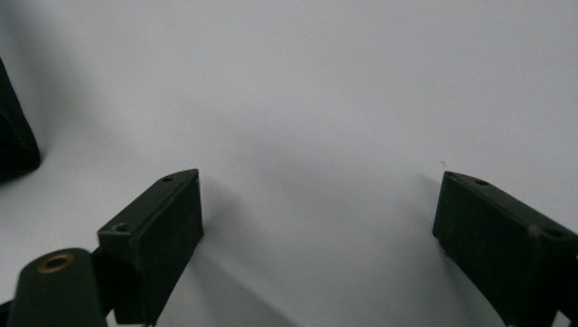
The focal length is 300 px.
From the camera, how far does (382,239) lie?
98 mm

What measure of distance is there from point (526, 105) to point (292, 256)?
0.12 meters

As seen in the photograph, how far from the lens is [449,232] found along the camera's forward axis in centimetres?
8.1

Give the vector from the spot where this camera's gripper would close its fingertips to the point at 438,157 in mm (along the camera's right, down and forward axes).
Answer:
(48, -11, 0)

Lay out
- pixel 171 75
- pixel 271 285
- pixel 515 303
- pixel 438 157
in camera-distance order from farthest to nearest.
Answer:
pixel 171 75 > pixel 438 157 > pixel 271 285 > pixel 515 303

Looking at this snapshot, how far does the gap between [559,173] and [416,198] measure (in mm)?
56

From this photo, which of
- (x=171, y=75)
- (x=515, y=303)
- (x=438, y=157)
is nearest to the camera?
(x=515, y=303)

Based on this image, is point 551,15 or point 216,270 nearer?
point 216,270

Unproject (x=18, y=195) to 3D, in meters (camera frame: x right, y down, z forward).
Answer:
(-0.098, 0.011, 0.107)

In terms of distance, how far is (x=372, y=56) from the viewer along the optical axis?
140 millimetres

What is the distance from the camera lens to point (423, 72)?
0.13 m

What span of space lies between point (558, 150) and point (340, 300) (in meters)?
0.10

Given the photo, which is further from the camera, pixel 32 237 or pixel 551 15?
pixel 551 15

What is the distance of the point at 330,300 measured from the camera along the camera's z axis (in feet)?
0.29

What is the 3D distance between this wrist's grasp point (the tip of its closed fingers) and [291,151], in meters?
0.01

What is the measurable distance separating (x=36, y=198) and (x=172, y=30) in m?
0.10

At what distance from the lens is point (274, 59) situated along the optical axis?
140 millimetres

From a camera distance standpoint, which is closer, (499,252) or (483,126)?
(499,252)

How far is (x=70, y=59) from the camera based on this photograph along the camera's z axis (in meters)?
0.14

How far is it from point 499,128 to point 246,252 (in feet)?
0.36

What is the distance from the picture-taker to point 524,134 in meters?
0.12

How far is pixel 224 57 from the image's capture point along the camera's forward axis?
141 millimetres

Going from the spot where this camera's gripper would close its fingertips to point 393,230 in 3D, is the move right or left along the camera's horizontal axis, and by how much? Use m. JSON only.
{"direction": "right", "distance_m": 0.026}

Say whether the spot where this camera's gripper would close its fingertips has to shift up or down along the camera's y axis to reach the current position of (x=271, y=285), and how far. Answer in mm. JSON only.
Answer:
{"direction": "down", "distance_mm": 29}

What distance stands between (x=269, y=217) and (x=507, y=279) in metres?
0.07

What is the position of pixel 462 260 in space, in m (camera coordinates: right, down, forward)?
(0.045, 0.025, 0.075)

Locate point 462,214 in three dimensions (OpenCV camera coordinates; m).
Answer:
(0.045, 0.013, 0.075)
